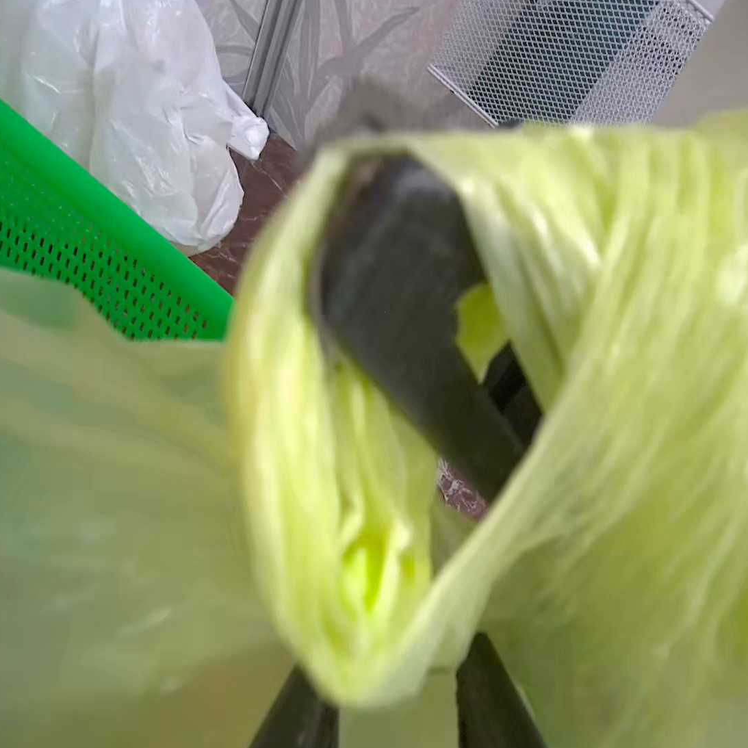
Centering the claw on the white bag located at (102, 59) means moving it 19.8 cm left and 13.6 cm up.
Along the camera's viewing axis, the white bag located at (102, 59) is 30.8 cm out.
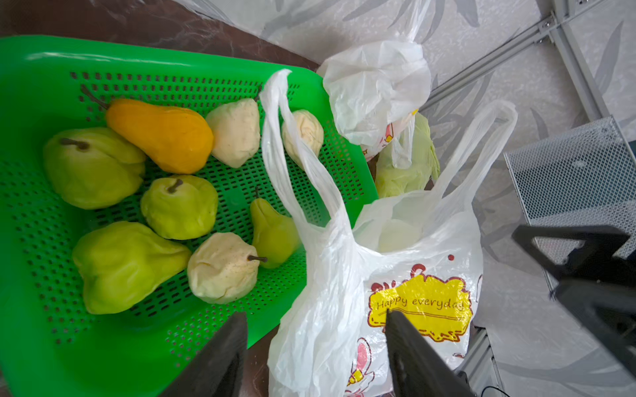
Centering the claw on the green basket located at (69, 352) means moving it 16.0 cm left and 6.1 cm down.
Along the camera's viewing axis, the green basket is 14.4 cm out.
